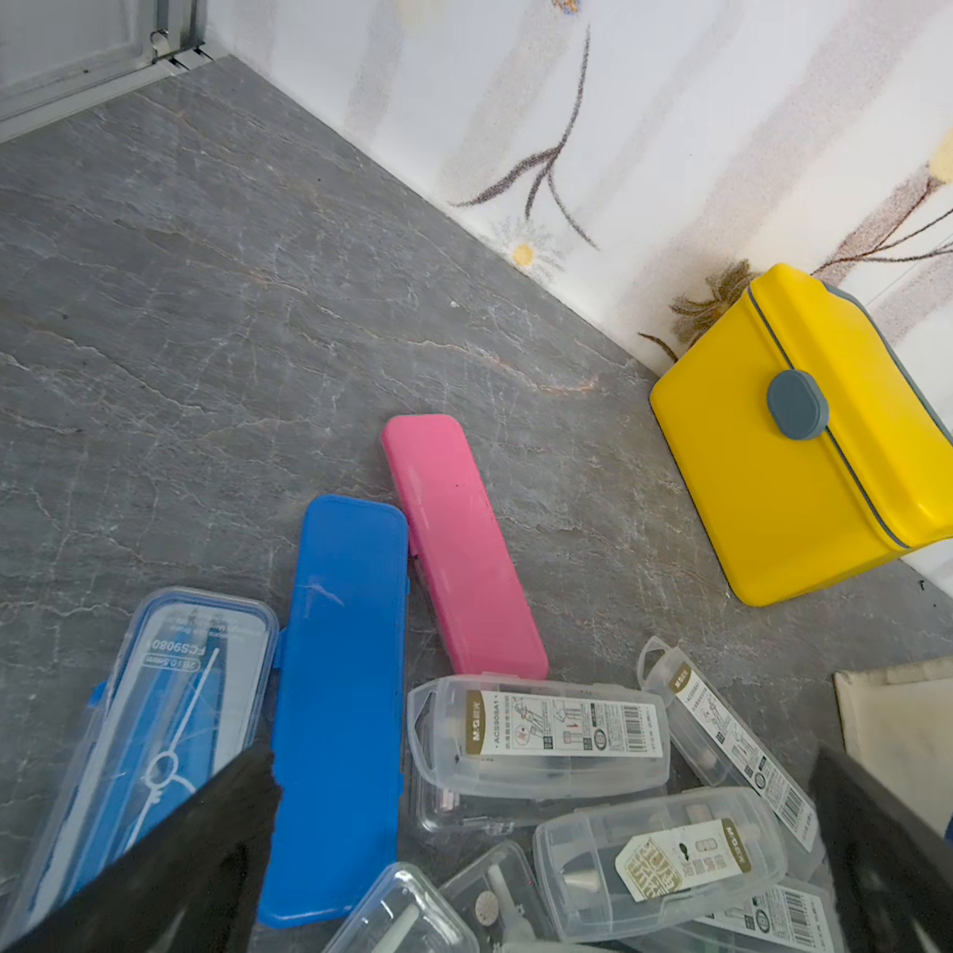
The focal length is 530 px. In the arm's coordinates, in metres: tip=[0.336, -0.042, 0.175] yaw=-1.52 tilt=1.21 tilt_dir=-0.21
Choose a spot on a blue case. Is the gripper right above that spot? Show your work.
Blue case: at (337, 732)
Going straight down, the gripper lands at: (315, 842)
Error right in the picture ≈ 0.000 m
Error up in the picture ≈ 0.035 m
Picture right, in the arm's axes = (cos(yaw), sin(yaw)) = (cos(-1.52), sin(-1.52)) = (0.051, -0.999)
Picture up, in the arm's axes = (-sin(yaw), cos(yaw)) = (0.999, 0.051)
Move = error right × picture right + error up × picture up = 0.000 × (0.051, -0.999) + 0.035 × (0.999, 0.051) = (0.035, 0.002) m
New position = tip + move = (0.336, -0.042) + (0.035, 0.002) = (0.371, -0.040) m
Distance to move = √(0.035² + 0.002²) = 0.035 m
Lined up (within 0.02 m)? 0.035 ≥ 0.02, so no
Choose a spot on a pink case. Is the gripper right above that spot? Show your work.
Pink case: at (491, 637)
Going straight down, the gripper lands at: (315, 842)
Error right in the picture ≈ 0.065 m
Error up in the picture ≈ 0.085 m
Picture right, in the arm's axes = (cos(yaw), sin(yaw)) = (cos(-1.52), sin(-1.52)) = (0.051, -0.999)
Picture up, in the arm's axes = (-sin(yaw), cos(yaw)) = (0.999, 0.051)
Move = error right × picture right + error up × picture up = 0.065 × (0.051, -0.999) + 0.085 × (0.999, 0.051) = (0.088, -0.061) m
New position = tip + move = (0.336, -0.042) + (0.088, -0.061) = (0.424, -0.103) m
Distance to move = √(0.088² + (-0.061)²) = 0.107 m
Lined up (within 0.02 m)? 0.107 ≥ 0.02, so no
